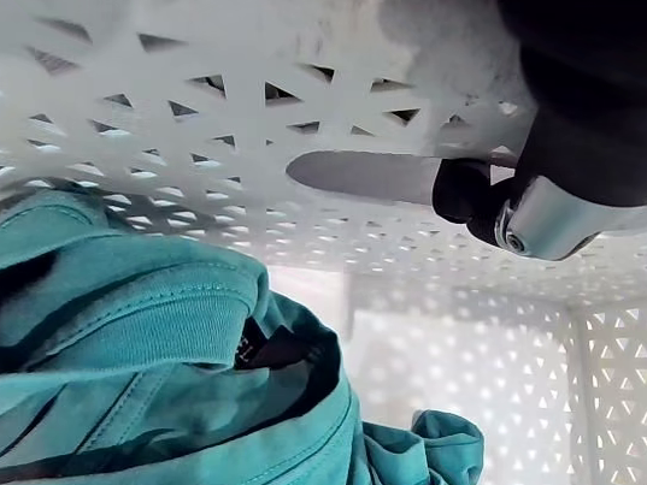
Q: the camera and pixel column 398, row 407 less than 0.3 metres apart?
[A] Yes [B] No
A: A
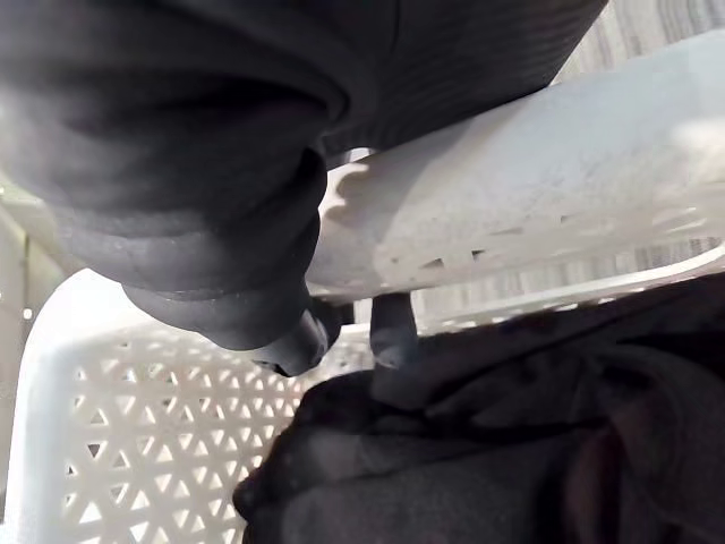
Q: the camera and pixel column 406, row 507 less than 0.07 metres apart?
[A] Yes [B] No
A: B
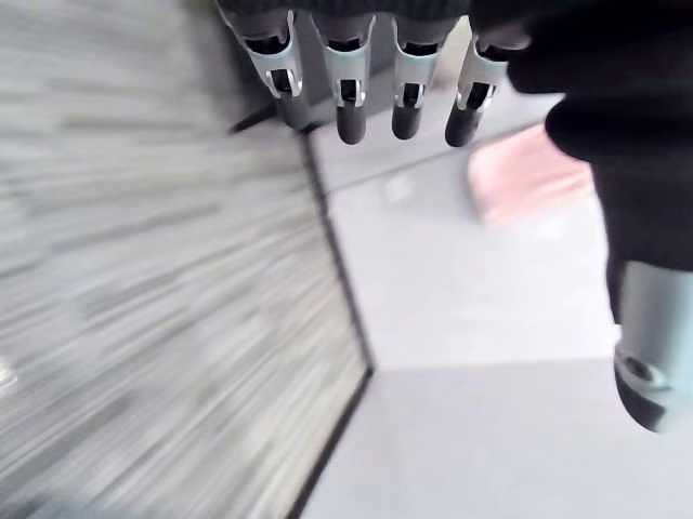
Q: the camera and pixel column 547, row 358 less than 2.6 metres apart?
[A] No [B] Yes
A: B
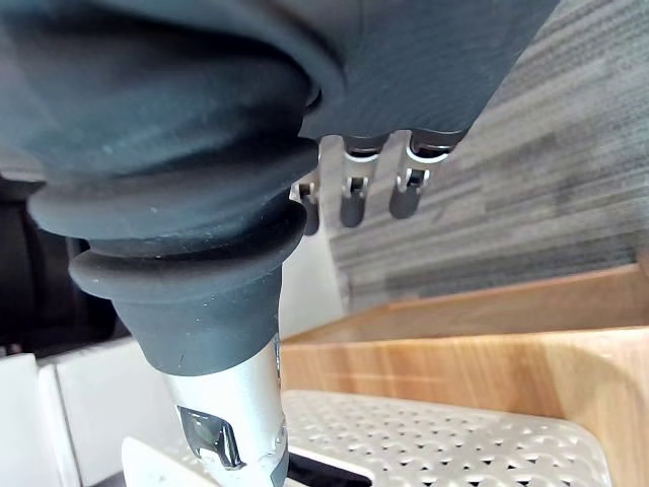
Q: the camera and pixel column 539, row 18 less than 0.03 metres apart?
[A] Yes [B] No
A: B
